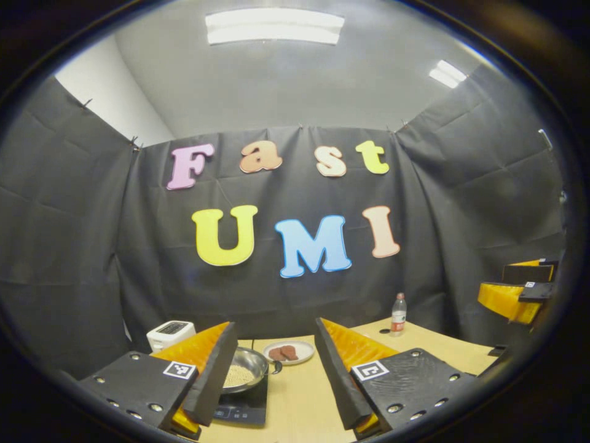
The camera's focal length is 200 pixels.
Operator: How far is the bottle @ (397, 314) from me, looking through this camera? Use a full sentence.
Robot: The camera depth at the bottle @ (397, 314) is 64.3 centimeters.
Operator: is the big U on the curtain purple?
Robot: No, the U is yellow.
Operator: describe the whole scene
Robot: A fisheye view looks over a light wood table set up like a small kitchen, with a pan on a black cooktop, a plate of brownish-red food, a white appliance and a bottle. Black curtains surround it, with colorful letters spelling "Fast UMI" on the back one and lights on the ceiling above. Black and yellow-orange gripper jaws with square markers reach in from the bottom.
